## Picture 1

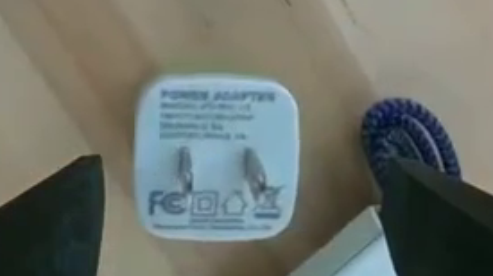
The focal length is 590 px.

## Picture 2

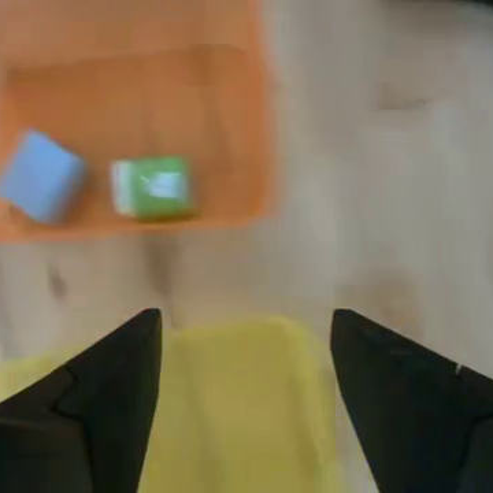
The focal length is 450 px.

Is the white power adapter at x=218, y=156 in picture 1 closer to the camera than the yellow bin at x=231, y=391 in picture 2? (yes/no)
Yes
